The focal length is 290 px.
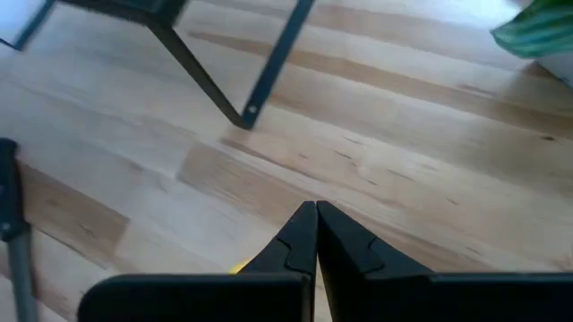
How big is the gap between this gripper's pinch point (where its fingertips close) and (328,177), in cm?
11.6

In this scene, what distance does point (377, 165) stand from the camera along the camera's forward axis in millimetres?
220

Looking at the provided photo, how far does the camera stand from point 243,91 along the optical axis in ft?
0.856

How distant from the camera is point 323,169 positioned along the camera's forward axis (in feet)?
0.744

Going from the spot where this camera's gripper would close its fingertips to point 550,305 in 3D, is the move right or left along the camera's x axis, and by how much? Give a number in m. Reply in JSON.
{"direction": "right", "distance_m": 0.022}

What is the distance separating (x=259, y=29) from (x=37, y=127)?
0.803ft

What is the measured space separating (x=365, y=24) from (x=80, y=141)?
0.949 ft

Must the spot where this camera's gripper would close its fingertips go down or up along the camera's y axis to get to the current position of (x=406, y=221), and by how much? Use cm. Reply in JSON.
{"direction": "down", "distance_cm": 2.4}

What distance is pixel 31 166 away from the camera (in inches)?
10.93

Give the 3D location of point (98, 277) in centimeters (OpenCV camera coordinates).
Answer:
(-15.6, 9.3, 23.2)

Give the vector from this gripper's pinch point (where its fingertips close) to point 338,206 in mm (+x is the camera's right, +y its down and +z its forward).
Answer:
(24, 14, 107)

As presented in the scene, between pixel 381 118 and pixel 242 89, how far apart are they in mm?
124

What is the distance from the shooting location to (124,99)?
0.283m

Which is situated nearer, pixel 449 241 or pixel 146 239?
pixel 449 241

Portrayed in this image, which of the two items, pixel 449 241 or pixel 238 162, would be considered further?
pixel 238 162

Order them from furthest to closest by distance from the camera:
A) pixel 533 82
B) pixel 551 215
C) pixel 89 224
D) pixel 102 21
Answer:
pixel 102 21
pixel 89 224
pixel 533 82
pixel 551 215

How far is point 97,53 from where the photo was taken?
0.308m

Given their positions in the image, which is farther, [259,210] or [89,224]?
[89,224]

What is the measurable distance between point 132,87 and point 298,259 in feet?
0.950

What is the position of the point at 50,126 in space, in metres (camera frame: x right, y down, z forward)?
(-0.243, -0.035, 0.289)

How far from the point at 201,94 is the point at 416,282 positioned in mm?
263

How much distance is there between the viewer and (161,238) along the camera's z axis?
0.233 meters

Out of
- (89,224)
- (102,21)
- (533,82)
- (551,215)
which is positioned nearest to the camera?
(551,215)

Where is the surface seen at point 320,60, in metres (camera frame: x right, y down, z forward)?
(0.024, -0.090, 0.257)

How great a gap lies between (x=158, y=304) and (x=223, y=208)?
0.201 m

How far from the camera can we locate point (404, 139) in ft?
0.730

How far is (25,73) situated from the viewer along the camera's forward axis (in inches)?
12.50
